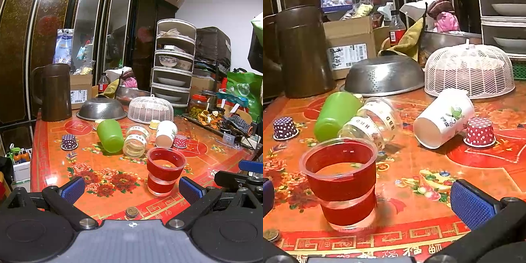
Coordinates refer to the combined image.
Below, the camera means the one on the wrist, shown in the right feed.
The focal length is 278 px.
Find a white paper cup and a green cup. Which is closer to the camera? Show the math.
White paper cup: pixel (444, 118), depth ≈ 36.3 cm
Green cup: pixel (336, 115), depth ≈ 41.5 cm
Depths: 36.3 < 41.5
Closer to the camera: white paper cup
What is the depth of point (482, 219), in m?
0.095
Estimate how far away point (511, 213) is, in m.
0.077
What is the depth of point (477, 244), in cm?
6.2
